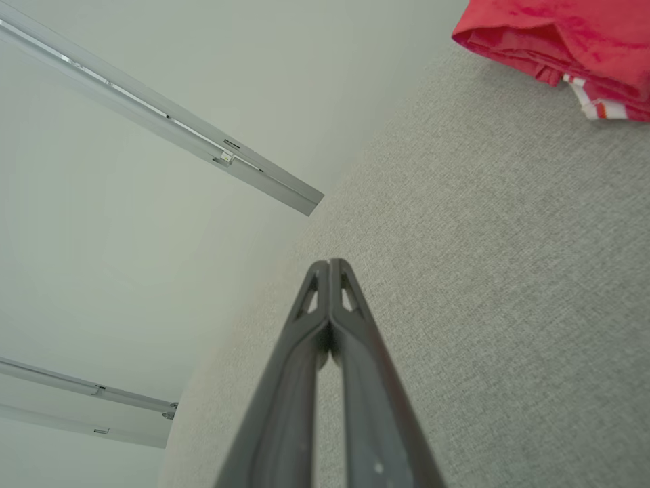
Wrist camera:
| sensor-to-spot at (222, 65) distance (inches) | 24 |
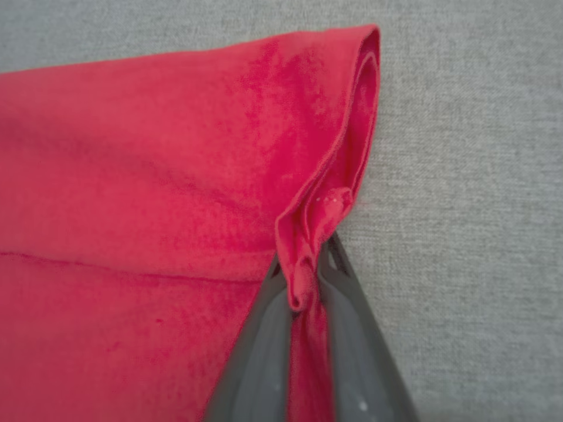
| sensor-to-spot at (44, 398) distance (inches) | 4 |
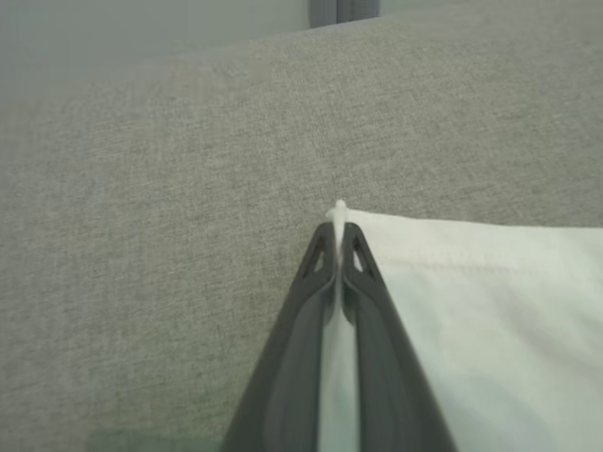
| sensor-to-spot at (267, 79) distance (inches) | 6 |
